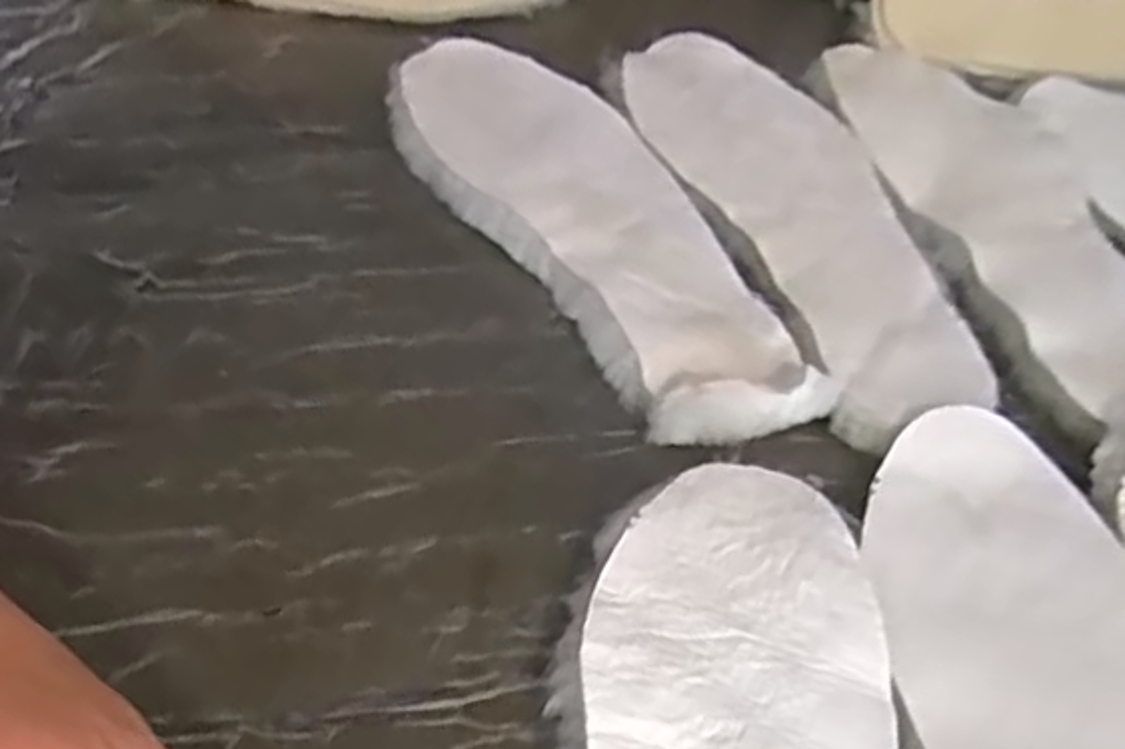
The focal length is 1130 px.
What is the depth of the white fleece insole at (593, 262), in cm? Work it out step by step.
Edge pixels: (428, 46), (775, 433)
True span ≈ 22.6 cm
Span in the image = √((775 − 428)² + (433 − 46)²) = 520 px
Depth = focal length × true span / span in the image = 1130 × 22.6 / 520 = 49.1 cm
